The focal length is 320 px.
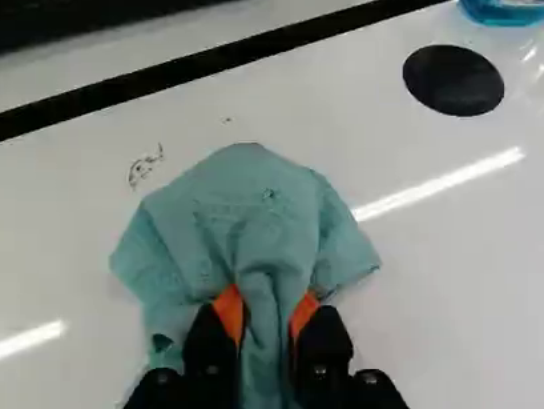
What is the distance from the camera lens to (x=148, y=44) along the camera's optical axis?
1.051ft

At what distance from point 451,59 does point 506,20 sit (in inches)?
3.18

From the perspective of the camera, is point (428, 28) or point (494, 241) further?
point (428, 28)

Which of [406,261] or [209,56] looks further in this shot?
[209,56]

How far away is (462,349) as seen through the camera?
0.194 meters

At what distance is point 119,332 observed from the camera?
19.5 cm

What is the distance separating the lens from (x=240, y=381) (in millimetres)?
120

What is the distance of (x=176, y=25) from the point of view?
0.334 metres

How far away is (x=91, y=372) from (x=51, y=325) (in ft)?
0.141

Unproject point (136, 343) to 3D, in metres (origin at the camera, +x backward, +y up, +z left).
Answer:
(-0.192, -0.089, 0.087)

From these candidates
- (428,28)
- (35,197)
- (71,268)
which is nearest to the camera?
(71,268)

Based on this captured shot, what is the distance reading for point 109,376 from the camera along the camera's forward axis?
0.596 feet

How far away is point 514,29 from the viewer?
34.7 cm

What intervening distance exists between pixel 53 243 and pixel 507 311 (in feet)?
1.049

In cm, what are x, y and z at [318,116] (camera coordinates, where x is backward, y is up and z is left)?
(-28.7, 7.5, -4.0)

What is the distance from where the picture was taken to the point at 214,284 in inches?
6.01

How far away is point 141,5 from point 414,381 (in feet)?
1.281
